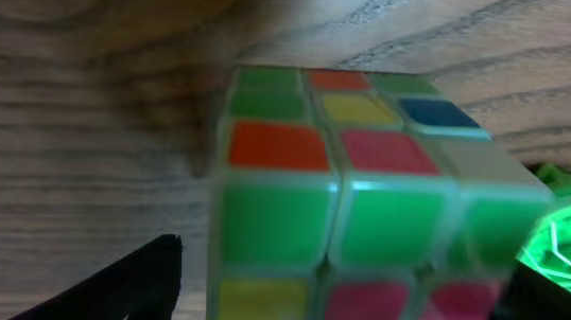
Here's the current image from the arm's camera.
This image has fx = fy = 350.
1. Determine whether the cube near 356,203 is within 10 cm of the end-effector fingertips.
yep
